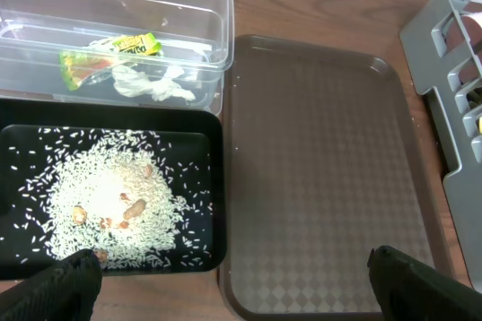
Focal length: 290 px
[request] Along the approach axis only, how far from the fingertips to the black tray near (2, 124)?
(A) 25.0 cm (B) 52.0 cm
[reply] A
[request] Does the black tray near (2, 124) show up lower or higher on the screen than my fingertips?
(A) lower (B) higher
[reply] B
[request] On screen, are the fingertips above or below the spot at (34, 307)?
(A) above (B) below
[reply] A
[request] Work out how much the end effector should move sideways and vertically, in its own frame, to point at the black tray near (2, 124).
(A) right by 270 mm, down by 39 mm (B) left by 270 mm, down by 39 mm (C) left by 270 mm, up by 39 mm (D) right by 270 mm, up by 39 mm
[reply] B
